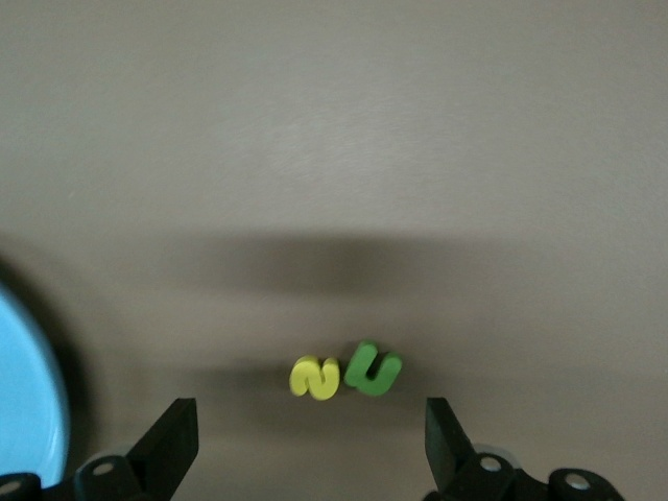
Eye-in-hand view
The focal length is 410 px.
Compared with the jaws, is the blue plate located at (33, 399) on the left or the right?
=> left
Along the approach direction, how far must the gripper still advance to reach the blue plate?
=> 43 mm
